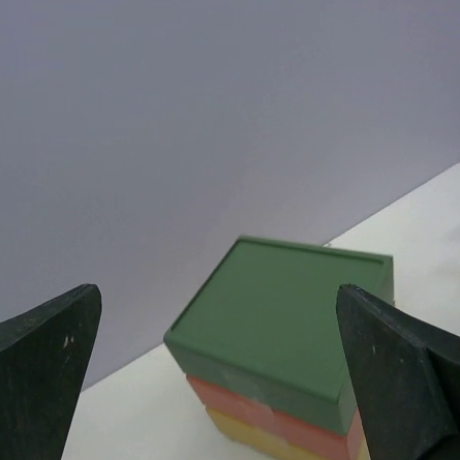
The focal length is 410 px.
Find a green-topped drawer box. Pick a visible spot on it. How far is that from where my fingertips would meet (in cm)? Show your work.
Where the fingertips would meet: at (216, 293), depth ≈ 14.9 cm
Green-topped drawer box: at (257, 333), depth ≈ 40.3 cm
Forward = object depth − fingertip depth = 40.3 − 14.9 = 25.4 cm
Right of the fingertips ≈ 3.1 cm
Down from the fingertips ≈ 6.8 cm
Total distance = √(forward² + right² + down²) = √(25.4² + 3.1² + 6.8²) = 26.5 cm
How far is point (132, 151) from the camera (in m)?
0.551
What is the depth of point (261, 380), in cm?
37.3
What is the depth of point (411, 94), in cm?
75.0
